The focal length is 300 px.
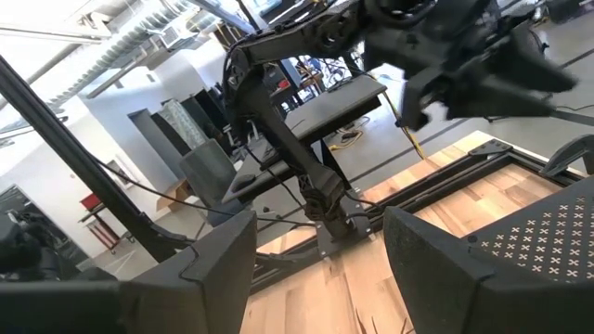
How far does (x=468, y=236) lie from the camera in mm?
328

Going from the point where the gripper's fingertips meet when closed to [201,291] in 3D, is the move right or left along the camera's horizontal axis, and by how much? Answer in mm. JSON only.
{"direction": "left", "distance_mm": 28}

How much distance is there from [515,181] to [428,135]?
2.364 meters

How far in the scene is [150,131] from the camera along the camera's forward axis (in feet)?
16.982

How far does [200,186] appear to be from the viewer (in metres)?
2.636

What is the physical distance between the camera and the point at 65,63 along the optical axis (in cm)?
406.7

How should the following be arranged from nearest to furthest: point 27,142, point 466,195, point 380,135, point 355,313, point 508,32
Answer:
point 508,32
point 355,313
point 466,195
point 380,135
point 27,142

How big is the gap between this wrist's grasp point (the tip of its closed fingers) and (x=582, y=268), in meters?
0.263

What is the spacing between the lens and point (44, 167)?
4.682 m

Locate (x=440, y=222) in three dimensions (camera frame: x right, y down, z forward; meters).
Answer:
(0.270, 0.098, 0.558)

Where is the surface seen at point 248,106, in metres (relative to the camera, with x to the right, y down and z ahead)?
(-0.088, -0.119, 0.567)

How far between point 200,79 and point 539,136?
4791mm

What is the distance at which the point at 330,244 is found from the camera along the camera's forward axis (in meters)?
0.664

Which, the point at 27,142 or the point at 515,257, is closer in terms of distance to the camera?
the point at 515,257

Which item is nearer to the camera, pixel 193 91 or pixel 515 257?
pixel 515 257

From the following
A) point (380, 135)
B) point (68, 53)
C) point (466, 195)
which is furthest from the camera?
point (68, 53)

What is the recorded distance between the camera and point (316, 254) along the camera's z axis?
2.195ft

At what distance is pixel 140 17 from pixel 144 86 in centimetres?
128.9

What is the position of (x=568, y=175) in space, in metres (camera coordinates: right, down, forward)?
(0.436, 0.010, 0.475)

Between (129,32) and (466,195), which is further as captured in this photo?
(129,32)

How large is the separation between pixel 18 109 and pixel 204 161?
2182 millimetres

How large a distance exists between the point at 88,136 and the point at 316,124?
4895 mm

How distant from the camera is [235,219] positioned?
93mm

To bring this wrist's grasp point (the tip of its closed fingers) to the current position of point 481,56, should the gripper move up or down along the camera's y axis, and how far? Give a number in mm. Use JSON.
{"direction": "up", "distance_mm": 130}

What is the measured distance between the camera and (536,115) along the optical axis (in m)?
0.252

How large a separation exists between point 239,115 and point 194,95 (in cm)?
493.4

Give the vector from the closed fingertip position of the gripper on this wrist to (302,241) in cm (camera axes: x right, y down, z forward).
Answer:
(0.7, 15.9, 63.6)
